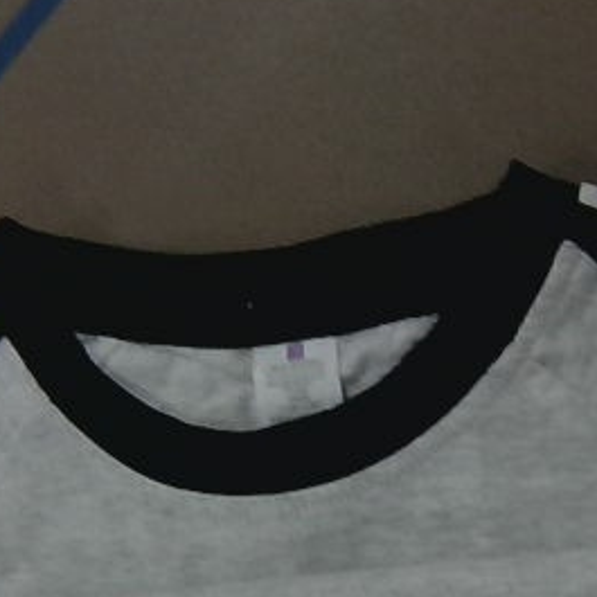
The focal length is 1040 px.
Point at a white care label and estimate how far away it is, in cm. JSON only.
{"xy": [293, 372], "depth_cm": 30.8}
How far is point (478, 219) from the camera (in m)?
0.300
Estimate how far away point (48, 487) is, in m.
0.321
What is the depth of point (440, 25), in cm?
30.9
